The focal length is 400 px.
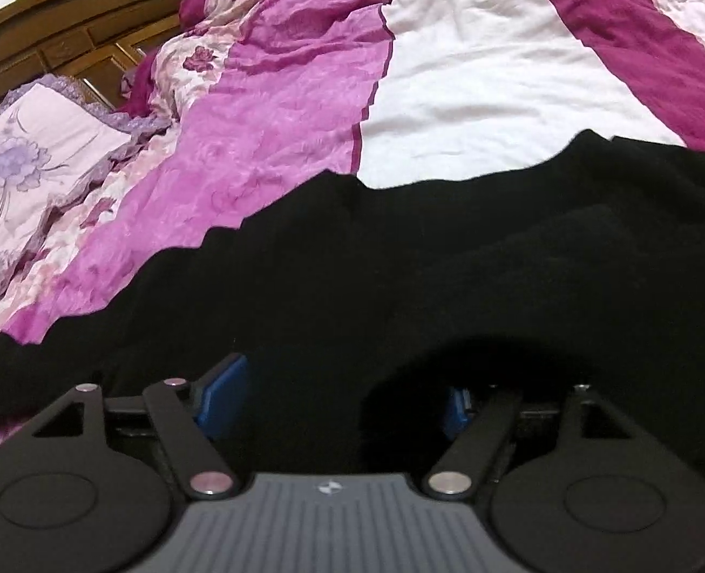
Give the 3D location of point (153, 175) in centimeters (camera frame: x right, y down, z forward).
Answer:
(-32.7, -18.2, 59.0)

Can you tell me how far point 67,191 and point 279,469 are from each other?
2.731 ft

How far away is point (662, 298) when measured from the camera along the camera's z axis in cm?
14.1

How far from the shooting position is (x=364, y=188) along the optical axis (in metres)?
0.320

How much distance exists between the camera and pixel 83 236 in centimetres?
50.0

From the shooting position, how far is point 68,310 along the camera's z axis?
1.097ft

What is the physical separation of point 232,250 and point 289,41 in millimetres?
753

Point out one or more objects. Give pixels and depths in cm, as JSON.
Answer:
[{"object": "carved brown wooden headboard", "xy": [36, 33], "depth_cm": 75.7}]

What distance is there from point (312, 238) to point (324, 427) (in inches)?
5.85

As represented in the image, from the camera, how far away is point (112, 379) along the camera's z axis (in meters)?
0.218

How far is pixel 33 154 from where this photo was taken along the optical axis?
676 millimetres

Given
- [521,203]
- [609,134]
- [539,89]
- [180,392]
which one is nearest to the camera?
[180,392]

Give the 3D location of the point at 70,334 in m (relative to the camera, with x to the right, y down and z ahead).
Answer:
(-0.252, 0.046, 0.298)

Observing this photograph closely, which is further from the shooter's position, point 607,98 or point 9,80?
point 9,80

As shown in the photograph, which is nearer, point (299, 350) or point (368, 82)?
point (299, 350)

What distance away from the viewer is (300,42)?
79.9 centimetres

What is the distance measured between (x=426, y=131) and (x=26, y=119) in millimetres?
957

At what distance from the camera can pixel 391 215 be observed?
0.279 metres
